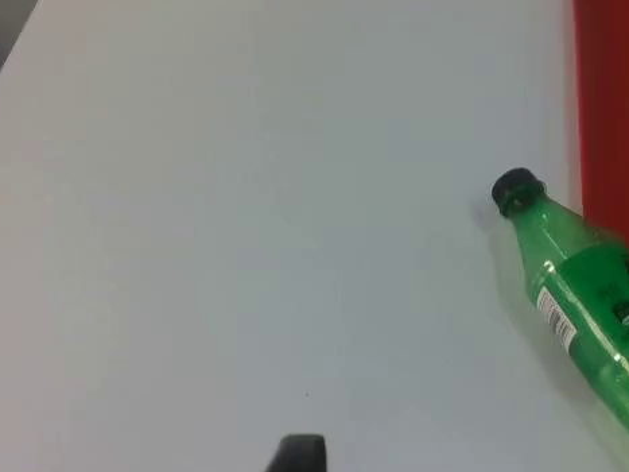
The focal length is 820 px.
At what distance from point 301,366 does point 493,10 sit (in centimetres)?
37.9

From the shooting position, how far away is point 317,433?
0.439 meters

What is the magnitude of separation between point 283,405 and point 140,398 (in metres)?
0.079

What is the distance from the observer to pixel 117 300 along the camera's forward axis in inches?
19.93

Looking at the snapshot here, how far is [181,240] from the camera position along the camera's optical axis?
53.6 centimetres

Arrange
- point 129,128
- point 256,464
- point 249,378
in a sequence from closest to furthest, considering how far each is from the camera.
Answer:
point 256,464, point 249,378, point 129,128

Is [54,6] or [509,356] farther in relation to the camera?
[54,6]

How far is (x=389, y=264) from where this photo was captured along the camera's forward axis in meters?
0.515

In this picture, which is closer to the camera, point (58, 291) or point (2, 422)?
point (2, 422)

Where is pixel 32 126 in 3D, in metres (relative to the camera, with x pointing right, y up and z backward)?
(-0.204, 0.079, -0.617)

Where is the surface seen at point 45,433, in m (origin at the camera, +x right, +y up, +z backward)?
(-0.144, -0.106, -0.448)

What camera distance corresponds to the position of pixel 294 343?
48.0cm

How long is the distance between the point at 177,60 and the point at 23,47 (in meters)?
0.126

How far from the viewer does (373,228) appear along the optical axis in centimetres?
53.6

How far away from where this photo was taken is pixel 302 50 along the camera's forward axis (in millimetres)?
666

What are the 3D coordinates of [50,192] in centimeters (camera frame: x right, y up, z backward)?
(-17.8, 2.9, -57.0)

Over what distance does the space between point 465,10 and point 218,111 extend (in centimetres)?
23.1

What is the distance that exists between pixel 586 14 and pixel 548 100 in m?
0.103

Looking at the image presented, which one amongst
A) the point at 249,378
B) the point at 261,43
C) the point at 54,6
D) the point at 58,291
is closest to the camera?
the point at 249,378

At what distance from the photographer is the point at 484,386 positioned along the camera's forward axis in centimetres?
45.4

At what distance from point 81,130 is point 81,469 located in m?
0.271

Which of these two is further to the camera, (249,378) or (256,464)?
(249,378)

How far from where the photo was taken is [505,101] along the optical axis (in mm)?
614
